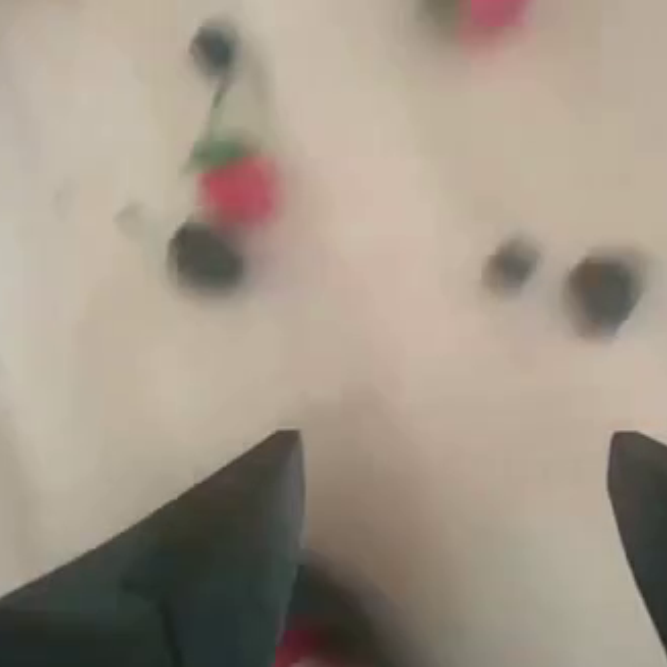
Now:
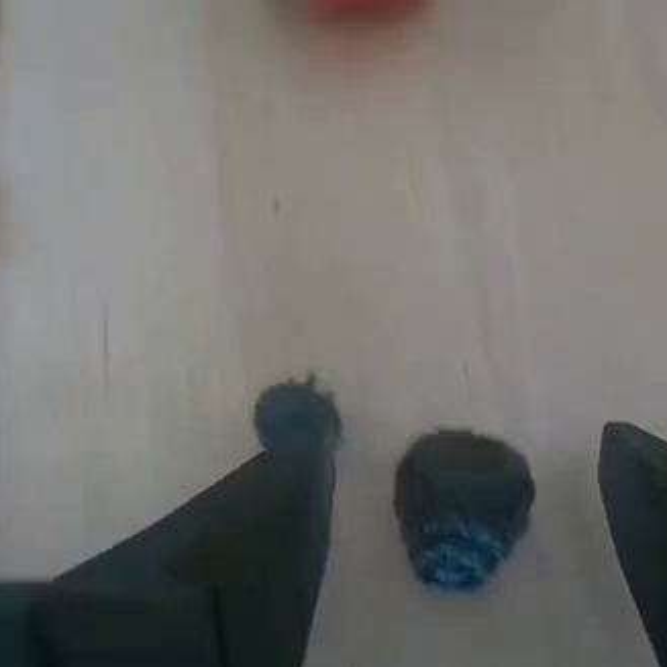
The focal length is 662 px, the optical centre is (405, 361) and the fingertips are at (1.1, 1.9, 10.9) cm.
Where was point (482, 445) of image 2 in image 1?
[608, 268]
